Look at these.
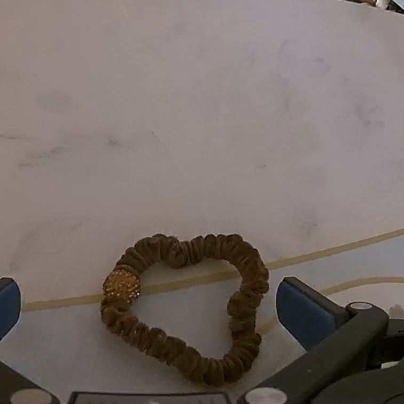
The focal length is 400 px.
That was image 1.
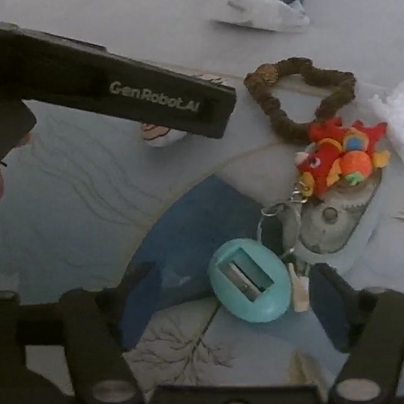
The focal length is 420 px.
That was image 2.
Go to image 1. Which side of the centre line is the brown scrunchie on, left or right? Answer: Left
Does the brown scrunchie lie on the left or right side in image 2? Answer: Right
